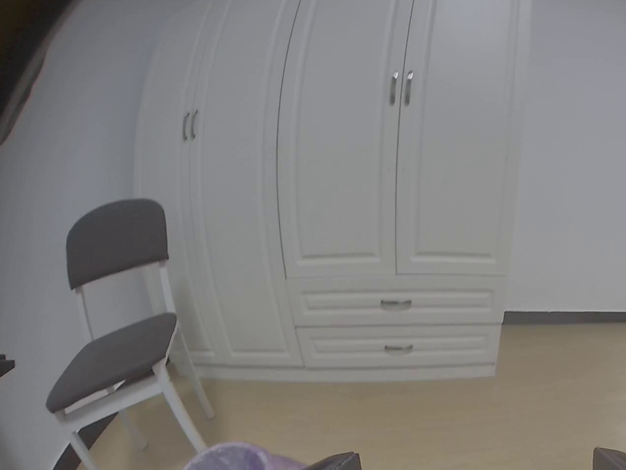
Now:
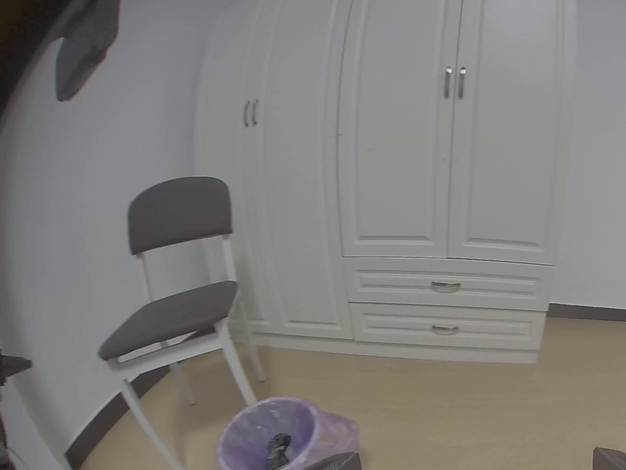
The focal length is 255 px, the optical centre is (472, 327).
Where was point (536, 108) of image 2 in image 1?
[484, 115]
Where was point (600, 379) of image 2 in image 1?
[560, 385]
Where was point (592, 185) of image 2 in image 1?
[542, 192]
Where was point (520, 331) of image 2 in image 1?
[476, 345]
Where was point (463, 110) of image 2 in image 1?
[410, 117]
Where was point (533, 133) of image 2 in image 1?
[481, 142]
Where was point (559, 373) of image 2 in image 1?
[519, 383]
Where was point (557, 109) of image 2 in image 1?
[505, 116]
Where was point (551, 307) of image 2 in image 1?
[506, 315]
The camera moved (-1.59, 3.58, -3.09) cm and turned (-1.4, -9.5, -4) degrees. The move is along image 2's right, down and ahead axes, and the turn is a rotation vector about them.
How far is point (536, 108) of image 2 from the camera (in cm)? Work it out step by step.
Match in image 1: (484, 115)
Lens distortion: too large to triangulate
Depth ≈ 66.3 cm
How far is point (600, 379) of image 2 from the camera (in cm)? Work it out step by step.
Match in image 1: (560, 385)
Lens distortion: too large to triangulate
Depth ≈ 104.2 cm
